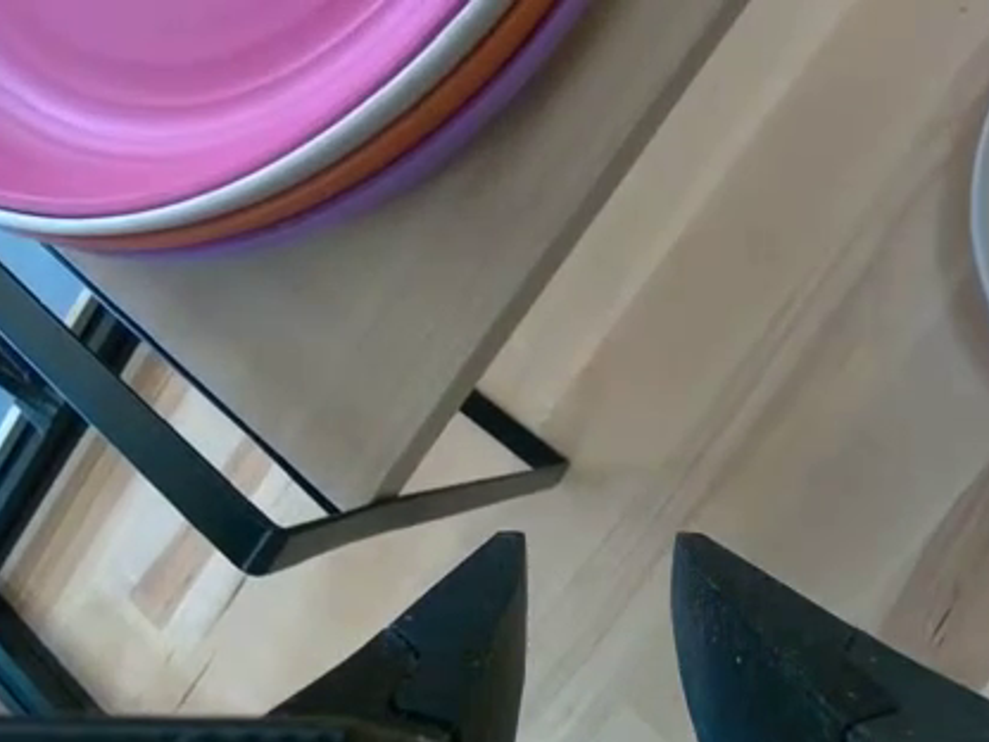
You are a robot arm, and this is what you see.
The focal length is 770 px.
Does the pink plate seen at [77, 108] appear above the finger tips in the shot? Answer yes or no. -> yes
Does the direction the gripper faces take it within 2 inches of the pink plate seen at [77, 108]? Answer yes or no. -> no
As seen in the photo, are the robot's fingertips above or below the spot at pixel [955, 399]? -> below
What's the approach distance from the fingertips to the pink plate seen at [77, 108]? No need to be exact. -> around 6 centimetres
